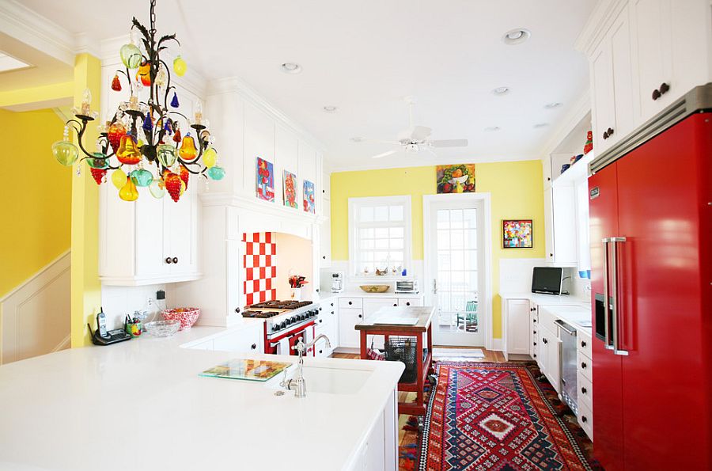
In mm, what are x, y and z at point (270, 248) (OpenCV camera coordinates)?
(-1065, 167, 4941)

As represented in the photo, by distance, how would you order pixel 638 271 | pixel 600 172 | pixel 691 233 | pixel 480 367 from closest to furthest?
pixel 691 233
pixel 638 271
pixel 600 172
pixel 480 367

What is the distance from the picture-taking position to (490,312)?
5.87 m

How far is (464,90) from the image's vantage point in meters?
3.55

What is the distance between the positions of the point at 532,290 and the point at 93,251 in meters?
5.30

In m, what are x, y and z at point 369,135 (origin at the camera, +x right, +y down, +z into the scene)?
(0.16, -1.23, 4.89)

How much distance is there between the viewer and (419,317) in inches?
153

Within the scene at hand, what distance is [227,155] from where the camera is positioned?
336cm

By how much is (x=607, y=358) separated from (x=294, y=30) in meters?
2.76

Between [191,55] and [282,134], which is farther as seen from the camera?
[282,134]

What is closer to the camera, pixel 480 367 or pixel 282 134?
pixel 282 134

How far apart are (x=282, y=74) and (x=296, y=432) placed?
2785 mm

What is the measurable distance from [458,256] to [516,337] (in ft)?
4.77

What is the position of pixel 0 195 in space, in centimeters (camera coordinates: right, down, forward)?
(-277, -31, 310)

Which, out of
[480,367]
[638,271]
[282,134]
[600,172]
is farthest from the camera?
[480,367]

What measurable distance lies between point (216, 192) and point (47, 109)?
170 cm

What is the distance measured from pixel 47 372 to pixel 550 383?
4.37 m

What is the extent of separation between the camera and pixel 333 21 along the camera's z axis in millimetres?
2502

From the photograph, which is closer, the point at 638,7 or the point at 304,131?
the point at 638,7

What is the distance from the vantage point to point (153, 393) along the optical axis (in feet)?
5.40

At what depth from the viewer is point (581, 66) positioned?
3.09 m

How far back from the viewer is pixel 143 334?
286cm

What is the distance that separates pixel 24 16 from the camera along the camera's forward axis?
2336mm
